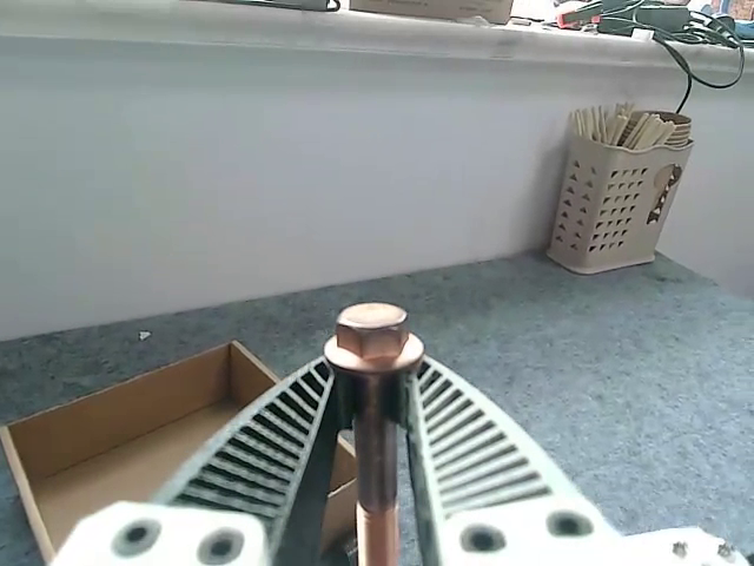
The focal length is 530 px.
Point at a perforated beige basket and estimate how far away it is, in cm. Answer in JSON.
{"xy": [619, 189], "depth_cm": 64.3}
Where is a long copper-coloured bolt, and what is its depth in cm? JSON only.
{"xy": [372, 348], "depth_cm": 11.7}
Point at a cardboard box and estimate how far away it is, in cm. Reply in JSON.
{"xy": [98, 451], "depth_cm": 34.5}
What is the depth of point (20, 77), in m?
0.371
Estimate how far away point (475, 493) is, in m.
0.083
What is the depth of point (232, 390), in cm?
40.3
